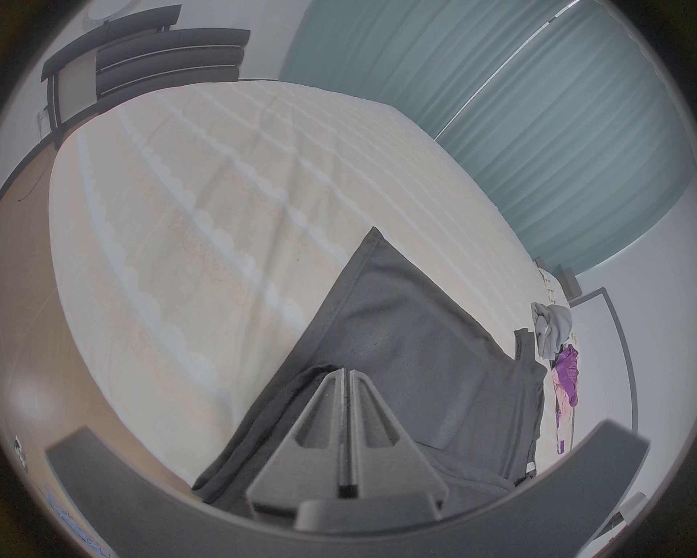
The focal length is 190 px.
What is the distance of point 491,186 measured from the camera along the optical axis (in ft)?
3.594

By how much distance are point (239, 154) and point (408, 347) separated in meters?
0.288

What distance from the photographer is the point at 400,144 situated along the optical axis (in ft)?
1.554

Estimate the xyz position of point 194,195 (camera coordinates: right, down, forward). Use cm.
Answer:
(-14.3, -7.7, 13.7)

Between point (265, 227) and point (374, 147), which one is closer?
point (265, 227)

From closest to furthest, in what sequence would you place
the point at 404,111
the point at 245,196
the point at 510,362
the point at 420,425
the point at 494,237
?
1. the point at 420,425
2. the point at 245,196
3. the point at 510,362
4. the point at 494,237
5. the point at 404,111

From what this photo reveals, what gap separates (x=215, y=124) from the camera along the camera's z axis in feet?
0.611

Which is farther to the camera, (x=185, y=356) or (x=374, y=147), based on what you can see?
(x=374, y=147)

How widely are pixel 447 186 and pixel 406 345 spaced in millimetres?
518

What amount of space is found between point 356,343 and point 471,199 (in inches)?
27.87

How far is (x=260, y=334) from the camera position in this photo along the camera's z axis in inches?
4.93

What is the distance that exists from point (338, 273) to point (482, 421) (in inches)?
10.43

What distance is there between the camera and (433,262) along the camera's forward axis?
10.47 inches

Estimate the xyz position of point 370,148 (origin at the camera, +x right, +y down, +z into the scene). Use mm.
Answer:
(49, -276, 349)

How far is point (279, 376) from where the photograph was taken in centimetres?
11.6

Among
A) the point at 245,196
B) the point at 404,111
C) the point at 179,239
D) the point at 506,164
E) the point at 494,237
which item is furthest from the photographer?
the point at 404,111

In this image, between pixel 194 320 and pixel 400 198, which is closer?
pixel 194 320

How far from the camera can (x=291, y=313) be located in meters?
0.143

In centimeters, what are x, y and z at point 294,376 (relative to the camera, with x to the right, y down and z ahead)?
(-3.7, 6.9, 12.1)

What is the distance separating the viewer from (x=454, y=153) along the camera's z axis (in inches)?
43.32

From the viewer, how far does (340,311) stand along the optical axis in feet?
0.529

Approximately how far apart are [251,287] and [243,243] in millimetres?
41

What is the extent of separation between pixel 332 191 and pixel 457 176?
0.716 metres
